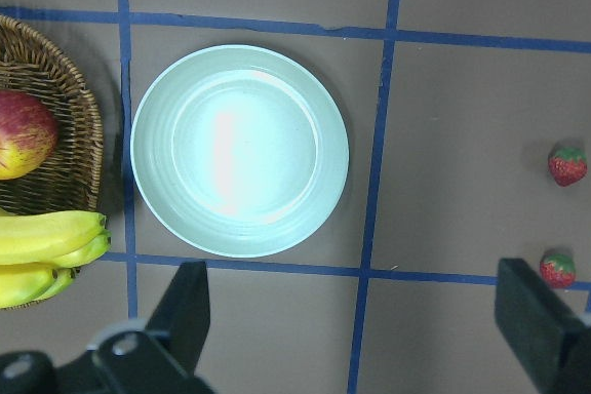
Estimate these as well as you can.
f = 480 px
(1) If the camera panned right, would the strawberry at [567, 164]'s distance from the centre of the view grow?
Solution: No
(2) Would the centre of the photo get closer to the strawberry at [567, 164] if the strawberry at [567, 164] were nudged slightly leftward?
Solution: Yes
